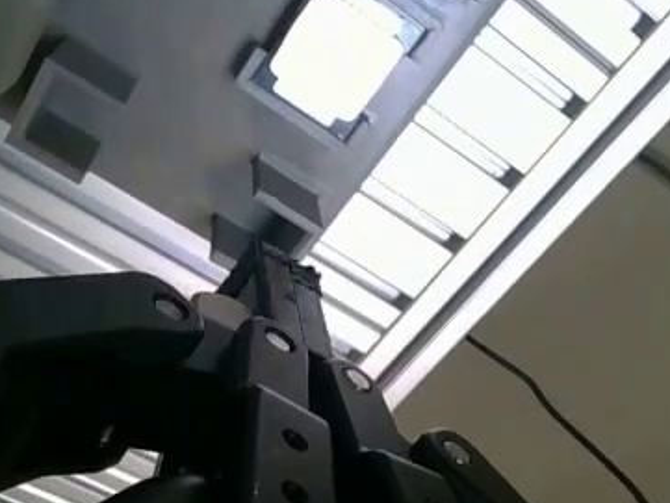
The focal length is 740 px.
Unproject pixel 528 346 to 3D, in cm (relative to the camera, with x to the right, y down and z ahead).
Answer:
(35.1, 17.6, 138.7)

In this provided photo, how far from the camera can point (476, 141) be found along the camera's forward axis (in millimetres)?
345

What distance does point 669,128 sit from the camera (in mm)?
1253

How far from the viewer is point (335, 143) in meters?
0.317

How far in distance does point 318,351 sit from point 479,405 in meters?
1.371

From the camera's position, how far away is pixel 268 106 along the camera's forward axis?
318 mm

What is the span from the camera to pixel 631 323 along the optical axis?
4.552 ft

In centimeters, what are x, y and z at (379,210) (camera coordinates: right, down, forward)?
(2.0, -1.9, 35.3)

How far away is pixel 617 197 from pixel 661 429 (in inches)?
21.19

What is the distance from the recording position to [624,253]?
131.9 centimetres

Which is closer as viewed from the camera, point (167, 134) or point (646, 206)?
point (167, 134)

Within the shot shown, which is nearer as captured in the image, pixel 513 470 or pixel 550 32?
pixel 550 32

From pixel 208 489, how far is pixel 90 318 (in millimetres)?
28

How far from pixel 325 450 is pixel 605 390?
147.4 centimetres

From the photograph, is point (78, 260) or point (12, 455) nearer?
point (12, 455)

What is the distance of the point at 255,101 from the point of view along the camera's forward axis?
31.6 cm

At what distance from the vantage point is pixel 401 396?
0.402 metres
